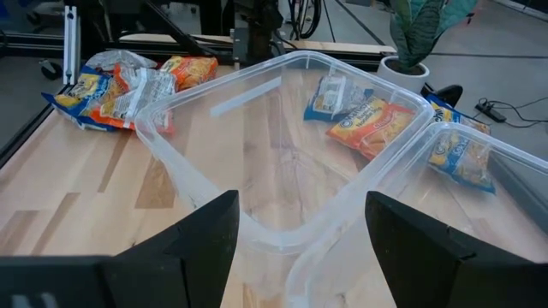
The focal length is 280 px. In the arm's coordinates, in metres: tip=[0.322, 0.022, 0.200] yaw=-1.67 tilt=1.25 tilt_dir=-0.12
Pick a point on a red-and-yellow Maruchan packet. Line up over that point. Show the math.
Red-and-yellow Maruchan packet: at (375, 133)
Where the gripper would land: (289, 279)
Offset right in the picture ≈ 0.141 m
Offset up in the picture ≈ 0.262 m
Picture right, in the arm's axes = (cos(yaw), sin(yaw)) = (cos(-1.67), sin(-1.67)) = (-0.099, -0.995)
Picture up, in the arm's axes = (-sin(yaw), cos(yaw)) = (0.995, -0.099)
Move = offset right × picture right + offset up × picture up = 0.141 × (-0.099, -0.995) + 0.262 × (0.995, -0.099) = (0.247, -0.166) m
Goal = tip + move = (0.322, 0.022) + (0.247, -0.166) = (0.569, -0.144) m
Distance to move = √(0.247² + (-0.166)²) = 0.298 m
Lined up before the move (within 0.02 m)? 0.298 ≥ 0.02, so no
